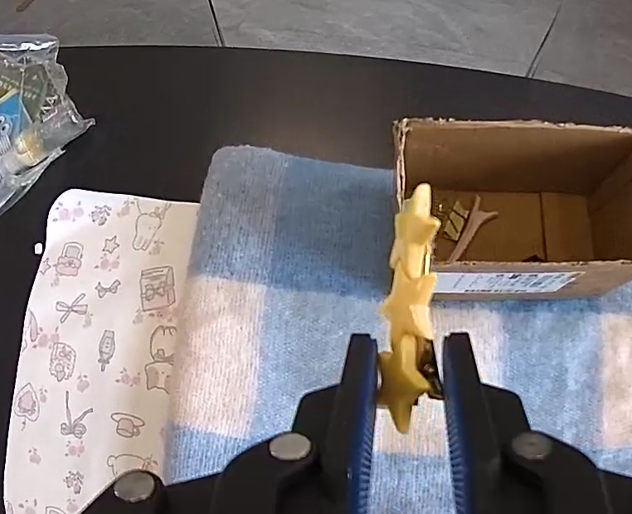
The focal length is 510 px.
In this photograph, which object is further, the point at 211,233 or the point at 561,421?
the point at 211,233

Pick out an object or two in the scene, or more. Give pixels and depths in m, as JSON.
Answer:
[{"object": "open cardboard box", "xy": [529, 199], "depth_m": 0.444}, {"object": "blue checked towel", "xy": [604, 373], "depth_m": 0.397}, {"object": "yellow star-shaped hair clip", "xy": [407, 286], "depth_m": 0.119}, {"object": "printed white cloth", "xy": [90, 332], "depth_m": 0.477}]

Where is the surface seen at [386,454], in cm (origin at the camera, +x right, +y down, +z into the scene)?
(5.3, 16.4, 39.8)

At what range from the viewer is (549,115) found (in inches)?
20.12

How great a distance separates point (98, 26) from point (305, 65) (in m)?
1.429

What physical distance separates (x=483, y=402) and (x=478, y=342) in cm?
34.8

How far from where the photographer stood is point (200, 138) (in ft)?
1.760

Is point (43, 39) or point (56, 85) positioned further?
point (43, 39)

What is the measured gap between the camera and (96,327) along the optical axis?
0.478 m

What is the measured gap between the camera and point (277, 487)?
0.070 meters

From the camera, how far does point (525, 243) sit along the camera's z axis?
1.428ft

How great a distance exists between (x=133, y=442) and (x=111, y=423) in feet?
0.096

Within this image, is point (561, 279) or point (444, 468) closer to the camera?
point (561, 279)

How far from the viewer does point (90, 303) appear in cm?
48.7

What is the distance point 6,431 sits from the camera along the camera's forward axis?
451mm

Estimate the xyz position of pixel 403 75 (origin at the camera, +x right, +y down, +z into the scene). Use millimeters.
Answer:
(95, -204, 542)

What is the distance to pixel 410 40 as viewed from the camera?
4.746ft

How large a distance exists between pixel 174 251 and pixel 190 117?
0.515ft
